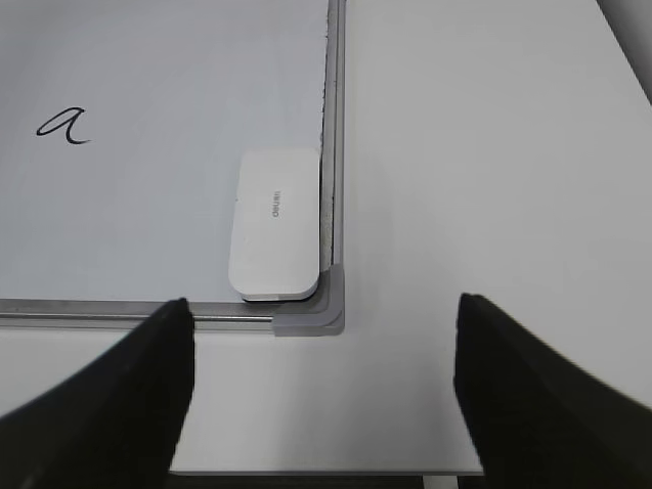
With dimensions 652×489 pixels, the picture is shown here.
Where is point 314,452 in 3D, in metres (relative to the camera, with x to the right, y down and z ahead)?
(-0.006, 0.117, 0.289)

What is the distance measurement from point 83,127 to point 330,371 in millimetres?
308

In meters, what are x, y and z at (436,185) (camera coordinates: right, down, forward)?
(0.087, -0.046, 0.393)

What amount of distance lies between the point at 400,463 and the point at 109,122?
1.191 feet

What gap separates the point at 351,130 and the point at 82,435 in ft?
1.266

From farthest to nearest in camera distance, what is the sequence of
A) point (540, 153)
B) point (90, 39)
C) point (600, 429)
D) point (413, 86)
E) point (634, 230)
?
1. point (90, 39)
2. point (413, 86)
3. point (540, 153)
4. point (634, 230)
5. point (600, 429)

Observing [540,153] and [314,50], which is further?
[314,50]

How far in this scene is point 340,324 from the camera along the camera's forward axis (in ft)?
1.056

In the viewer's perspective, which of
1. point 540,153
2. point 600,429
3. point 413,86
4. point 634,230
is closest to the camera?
point 600,429

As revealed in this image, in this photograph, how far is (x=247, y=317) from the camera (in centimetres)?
32.5

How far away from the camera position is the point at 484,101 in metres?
0.444

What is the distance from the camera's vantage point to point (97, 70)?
485 millimetres

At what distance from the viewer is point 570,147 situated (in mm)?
408

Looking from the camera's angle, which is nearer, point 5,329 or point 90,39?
point 5,329

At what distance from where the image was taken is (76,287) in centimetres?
34.9

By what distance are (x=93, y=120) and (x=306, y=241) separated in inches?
9.77

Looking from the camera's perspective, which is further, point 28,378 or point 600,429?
point 28,378

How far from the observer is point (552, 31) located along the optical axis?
49.7cm

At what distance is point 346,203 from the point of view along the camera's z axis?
1.268ft

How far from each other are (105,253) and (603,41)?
0.488 m

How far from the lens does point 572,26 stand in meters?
0.500

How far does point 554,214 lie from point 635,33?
10.12 inches

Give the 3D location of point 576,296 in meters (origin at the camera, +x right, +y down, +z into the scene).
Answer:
(0.165, 0.034, 0.335)
